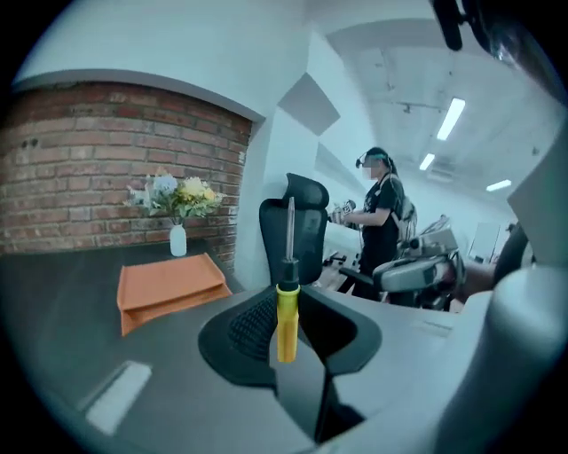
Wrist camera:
- Measured from the camera, is the surface at 184,289 farther than the surface at 223,112? Answer yes or no.
- No.
- From the camera's viewpoint, is the surface at 225,166 closer in than the surface at 280,315? Answer yes or no.
- No.
- Farther one, the surface at 245,181 or the surface at 365,122?
- The surface at 365,122.
- How far off is the surface at 184,289 from the surface at 225,166? A rough figure will do. Spell it out.
- Sixty-one centimetres.
- What's the depth to the surface at 187,269? A rough figure will do. Spell it out.
- Thirty centimetres.
